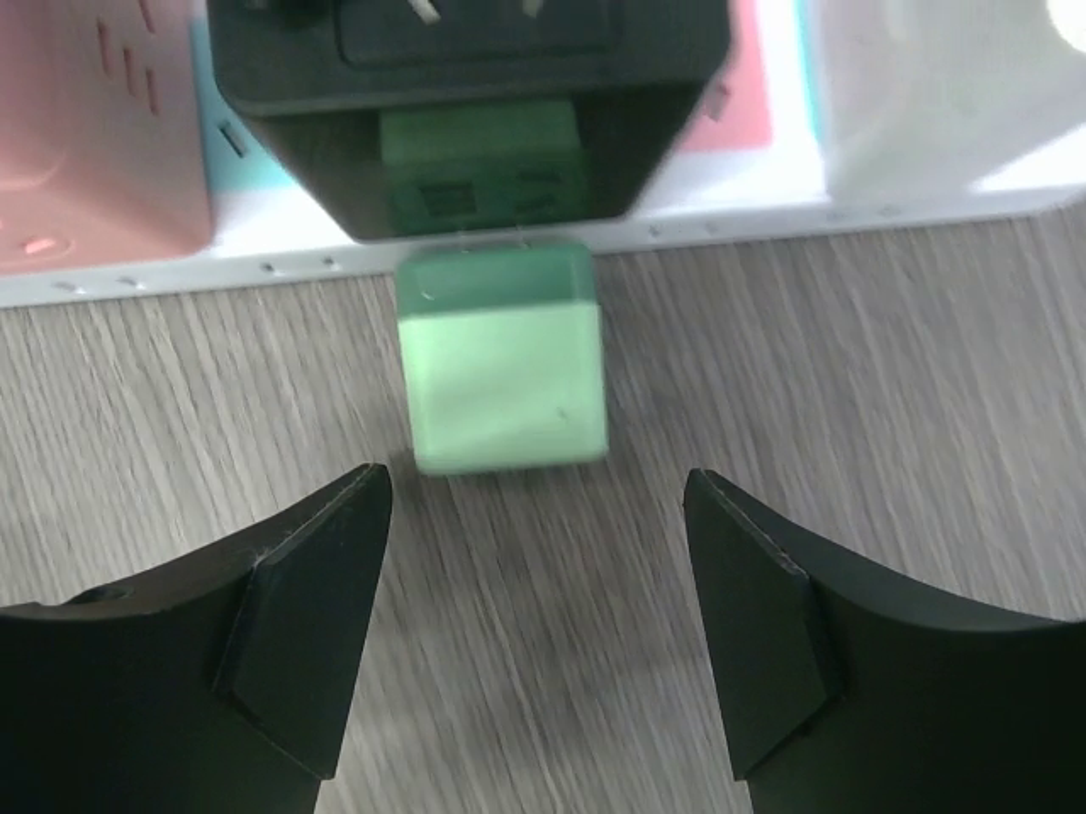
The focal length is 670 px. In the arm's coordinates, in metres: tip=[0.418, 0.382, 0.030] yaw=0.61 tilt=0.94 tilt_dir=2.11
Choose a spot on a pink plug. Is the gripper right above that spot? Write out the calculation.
Pink plug: at (94, 119)
Where the gripper would land: (529, 484)
Error right in the picture: about -0.066 m
Error up in the picture: about 0.054 m
Picture right, in the arm's axes = (cos(yaw), sin(yaw)) = (cos(0.61), sin(0.61)) = (0.820, 0.573)
Picture up, in the arm's axes = (-sin(yaw), cos(yaw)) = (-0.573, 0.820)
Move = error right * picture right + error up * picture up = -0.066 * (0.820, 0.573) + 0.054 * (-0.573, 0.820) = (-0.085, 0.006) m
Goal = tip + move = (0.418, 0.382) + (-0.085, 0.006) = (0.333, 0.388) m
Length of the move = sqrt((-0.085)^2 + 0.006^2) = 0.085 m
Lined up (within 0.02 m)? 0.085 >= 0.02, so no
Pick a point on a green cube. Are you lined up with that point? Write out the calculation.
Green cube: at (503, 358)
Where the gripper would land: (529, 484)
Error right in the picture: about -0.007 m
Error up in the picture: about 0.027 m
Picture right, in the arm's axes = (cos(yaw), sin(yaw)) = (cos(0.61), sin(0.61)) = (0.820, 0.573)
Picture up, in the arm's axes = (-sin(yaw), cos(yaw)) = (-0.573, 0.820)
Move = error right * picture right + error up * picture up = -0.007 * (0.820, 0.573) + 0.027 * (-0.573, 0.820) = (-0.021, 0.018) m
Goal = tip + move = (0.418, 0.382) + (-0.021, 0.018) = (0.397, 0.400) m
Length of the move = sqrt((-0.021)^2 + 0.018^2) = 0.028 m
Lined up (within 0.02 m)? 0.028 >= 0.02, so no
